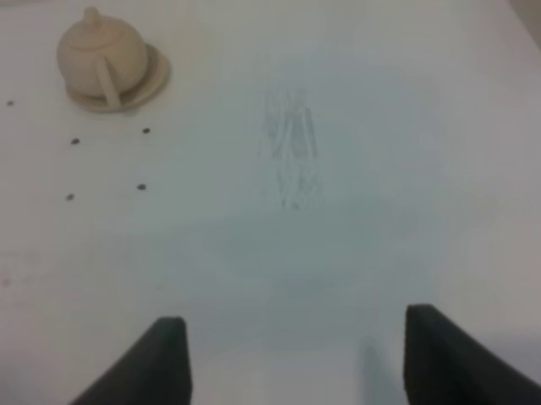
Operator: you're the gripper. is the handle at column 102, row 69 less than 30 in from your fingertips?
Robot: yes
